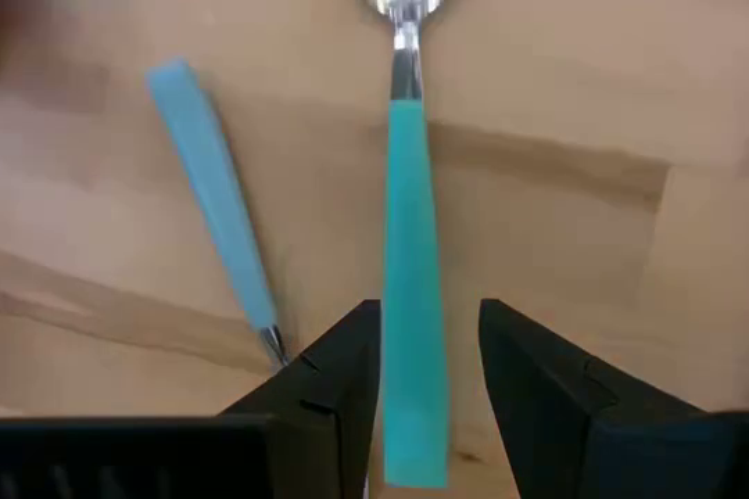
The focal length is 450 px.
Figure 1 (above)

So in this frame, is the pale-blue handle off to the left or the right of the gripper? left
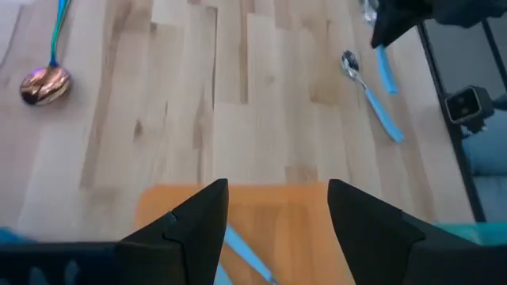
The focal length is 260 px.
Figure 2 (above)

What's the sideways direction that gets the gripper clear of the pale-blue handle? left
